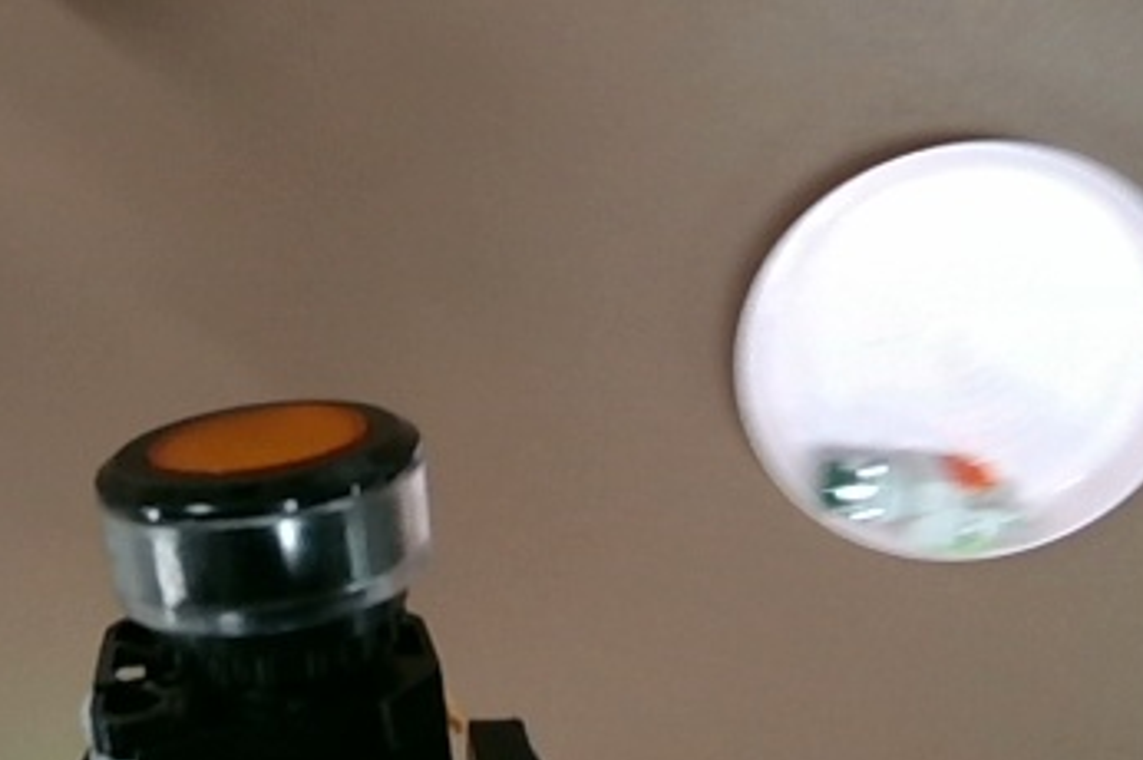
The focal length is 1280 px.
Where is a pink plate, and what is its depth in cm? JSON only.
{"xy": [976, 348], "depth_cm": 54.9}
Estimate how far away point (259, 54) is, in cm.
57.5
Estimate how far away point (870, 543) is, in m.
0.56
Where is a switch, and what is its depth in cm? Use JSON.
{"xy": [265, 659], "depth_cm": 12.6}
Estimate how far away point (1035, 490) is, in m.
0.56
